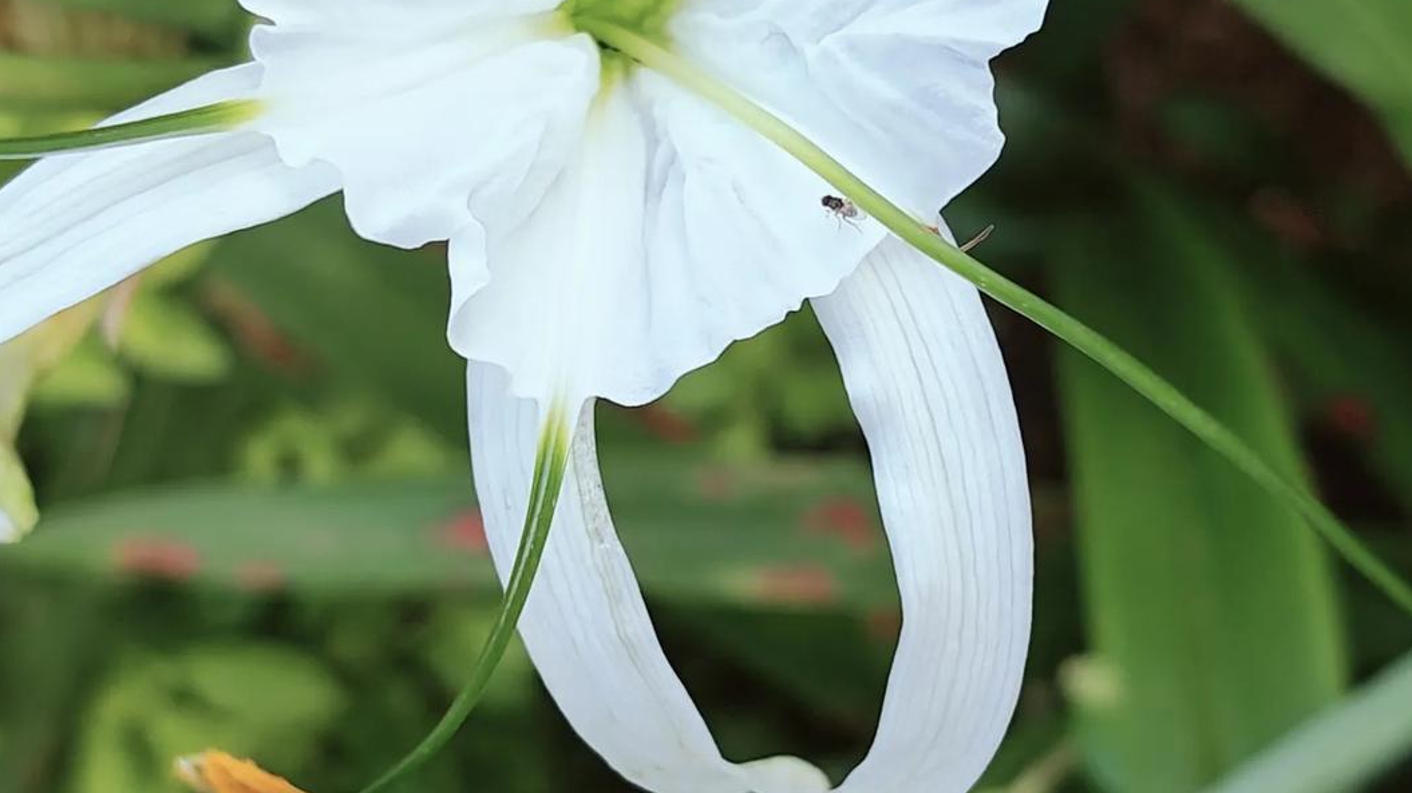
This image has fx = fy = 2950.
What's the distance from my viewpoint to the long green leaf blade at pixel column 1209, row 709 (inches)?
16.3 inches.
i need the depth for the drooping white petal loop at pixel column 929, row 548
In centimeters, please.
23.1 centimeters.
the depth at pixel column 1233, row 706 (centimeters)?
41.2 centimeters.
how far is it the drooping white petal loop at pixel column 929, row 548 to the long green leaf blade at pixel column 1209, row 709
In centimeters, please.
19.3 centimeters.
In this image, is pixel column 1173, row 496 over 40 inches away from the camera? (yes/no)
No.
